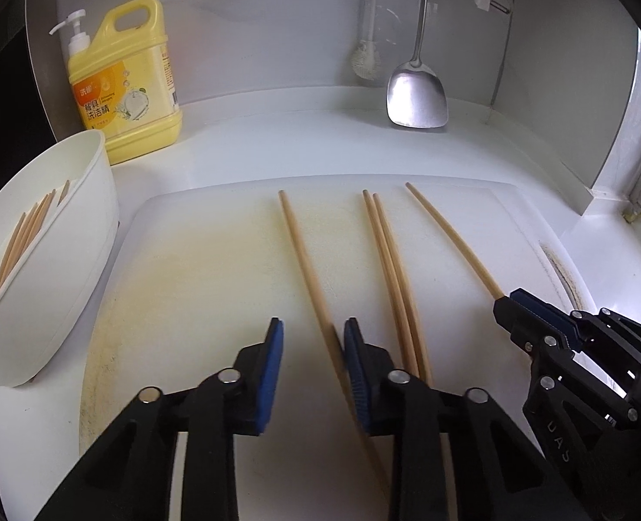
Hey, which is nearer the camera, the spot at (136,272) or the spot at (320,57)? The spot at (136,272).
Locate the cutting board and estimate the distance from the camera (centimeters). (209,248), 16 cm
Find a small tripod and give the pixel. Not in the image.
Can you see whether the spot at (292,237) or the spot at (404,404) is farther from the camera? The spot at (292,237).
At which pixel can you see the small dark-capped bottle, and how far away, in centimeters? Not visible.
